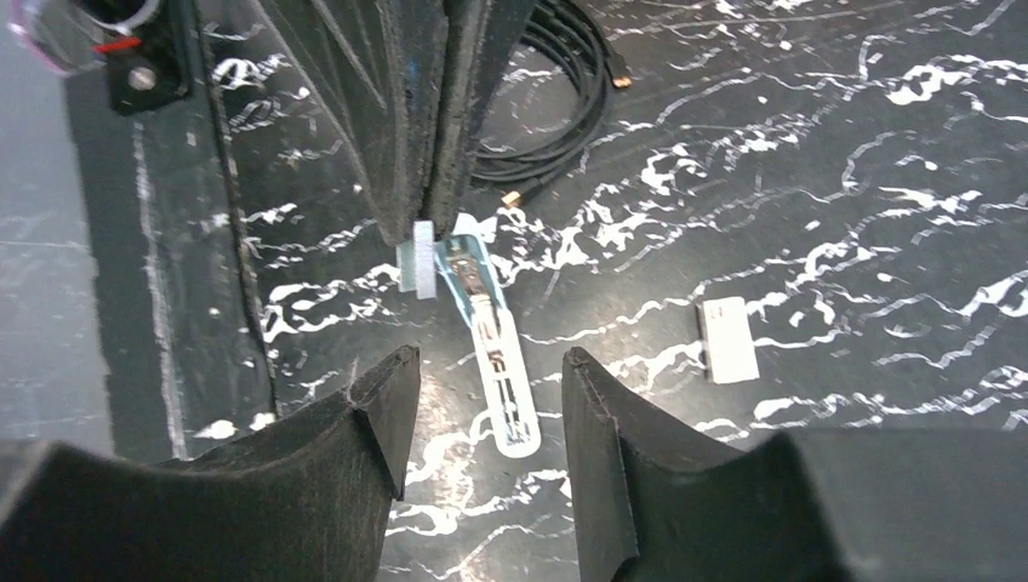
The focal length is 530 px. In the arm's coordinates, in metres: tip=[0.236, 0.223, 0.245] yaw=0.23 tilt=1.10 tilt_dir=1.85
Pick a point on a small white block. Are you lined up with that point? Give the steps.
Small white block: pixel (723, 312)
Where the gripper would land if lowered straight down: (536, 392)
Gap right in the image ≈ 0.127 m
Gap up in the image ≈ 0.049 m
Image right, in the arm's axes = (cos(yaw), sin(yaw)) = (cos(0.23), sin(0.23)) = (0.974, 0.228)
Image up, in the arm's axes = (-sin(yaw), cos(yaw)) = (-0.228, 0.974)
Move = gap right × image right + gap up × image up = 0.127 × (0.974, 0.228) + 0.049 × (-0.228, 0.974) = (0.113, 0.077) m
New position = tip + move = (0.236, 0.223) + (0.113, 0.077) = (0.349, 0.300) m
Length of the move = √(0.113² + 0.077²) = 0.137 m
Lined up (within 0.02 m)? 0.137 ≥ 0.02, so no
